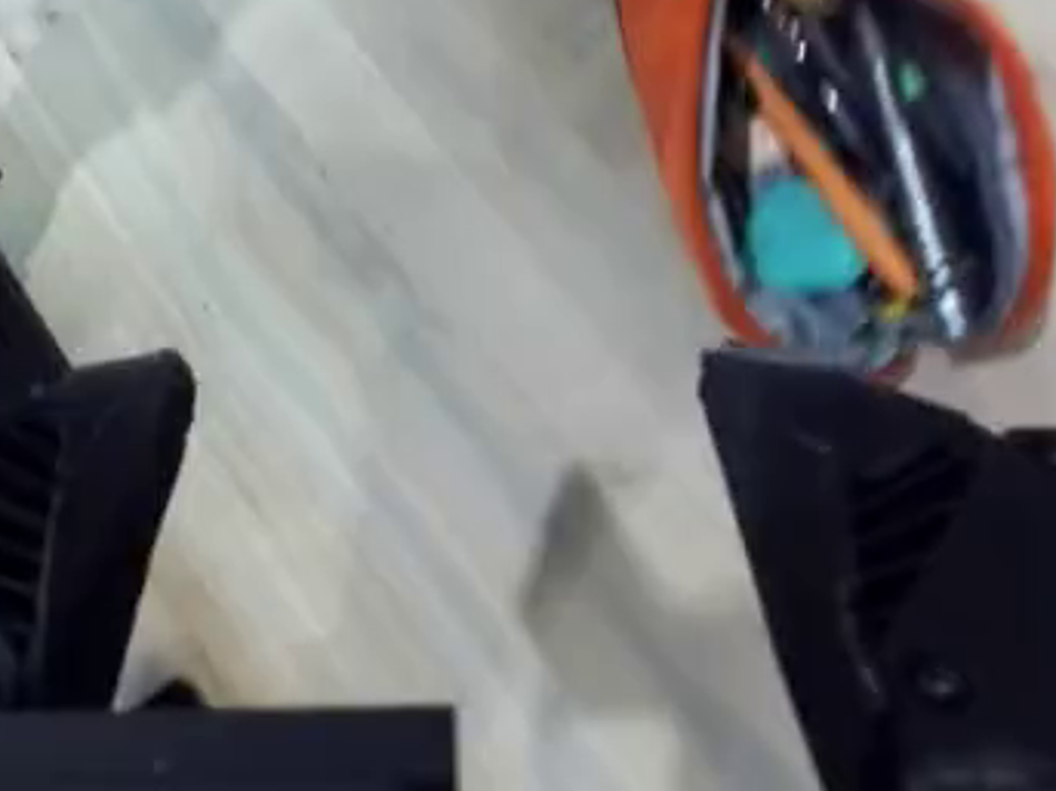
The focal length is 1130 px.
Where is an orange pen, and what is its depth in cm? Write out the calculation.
Position in the image: (817, 173)
Endpoints: (733, 43), (917, 297)
Size in pixels = √((917 - 733)² + (297 - 43)²) = 314 px
Real size ≈ 10.8 cm
Distance = focal length × real size / size in pixels = 1130 × 10.8 / 314 = 38.9 cm
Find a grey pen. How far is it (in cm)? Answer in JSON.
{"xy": [918, 210], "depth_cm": 35.9}
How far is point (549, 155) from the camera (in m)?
0.46
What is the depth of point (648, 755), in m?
0.41
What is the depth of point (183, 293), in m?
0.50
